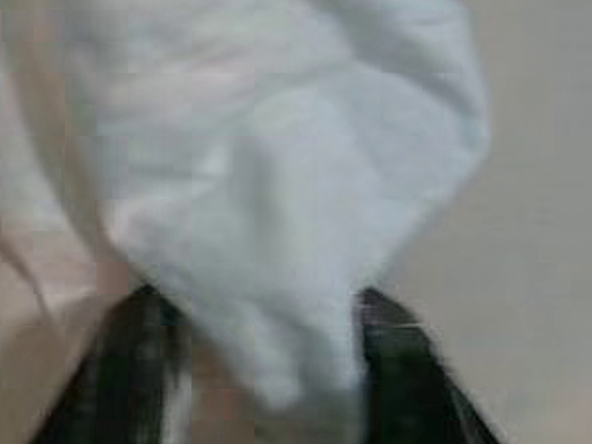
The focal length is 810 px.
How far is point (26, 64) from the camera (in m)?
0.095
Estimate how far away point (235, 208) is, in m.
0.087
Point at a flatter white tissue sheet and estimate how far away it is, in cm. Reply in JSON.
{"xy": [263, 68], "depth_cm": 9.0}
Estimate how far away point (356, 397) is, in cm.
8.3
